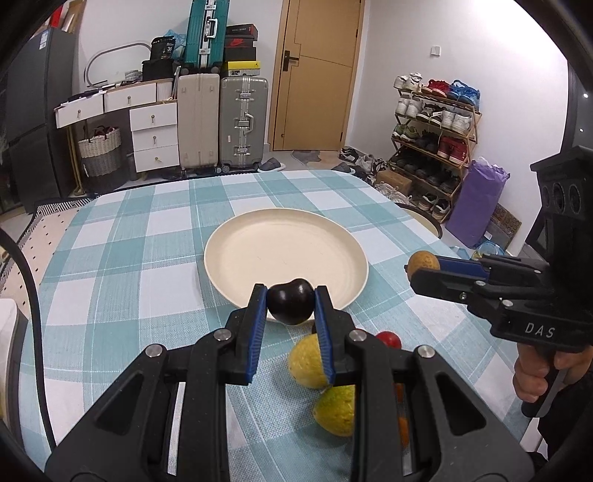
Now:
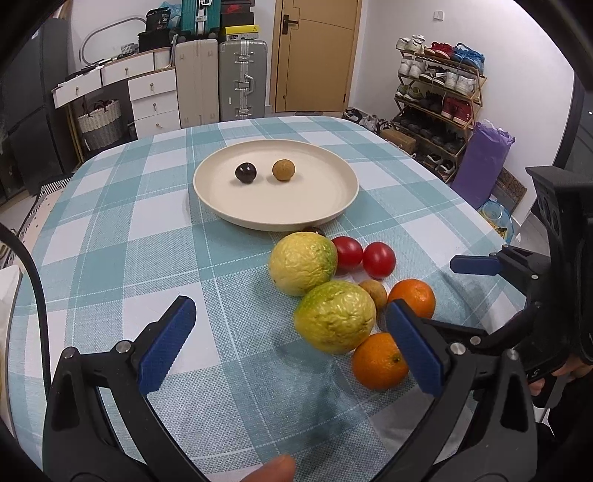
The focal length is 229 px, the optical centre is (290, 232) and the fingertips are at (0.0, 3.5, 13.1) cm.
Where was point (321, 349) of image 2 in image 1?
[338, 435]
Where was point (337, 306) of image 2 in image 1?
[353, 407]
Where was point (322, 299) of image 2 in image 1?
[341, 402]
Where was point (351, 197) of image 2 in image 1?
[361, 283]
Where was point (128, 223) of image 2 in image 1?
[137, 296]
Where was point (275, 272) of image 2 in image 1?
[297, 373]
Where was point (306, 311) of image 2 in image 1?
[327, 410]
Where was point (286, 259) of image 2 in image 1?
[307, 365]
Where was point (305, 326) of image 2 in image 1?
[326, 421]
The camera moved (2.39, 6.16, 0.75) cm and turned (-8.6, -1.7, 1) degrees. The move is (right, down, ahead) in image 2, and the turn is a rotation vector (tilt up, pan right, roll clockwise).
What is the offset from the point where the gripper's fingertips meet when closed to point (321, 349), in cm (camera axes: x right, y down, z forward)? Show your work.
In image 1: (338, 435)
Lens distortion: too large to triangulate
Depth ≈ 14.0 cm
Right of the camera ≈ 2.2 cm
Down from the camera ≈ 8.0 cm
From the fingertips = (right, down, depth) - fingertips = (2.2, 8.0, 14.0) - (0.0, 3.5, 13.1) = (2.2, 4.5, 0.9) cm
Between the fingers? no
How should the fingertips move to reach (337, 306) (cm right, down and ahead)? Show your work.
In image 1: (353, 407)
Lens distortion: too large to triangulate
Depth ≈ 13.6 cm
Right of the camera ≈ 2.9 cm
Down from the camera ≈ 4.7 cm
From the fingertips = (right, down, depth) - fingertips = (2.9, 4.7, 13.6) - (0.0, 3.5, 13.1) = (2.9, 1.2, 0.5) cm
Between the fingers? maybe
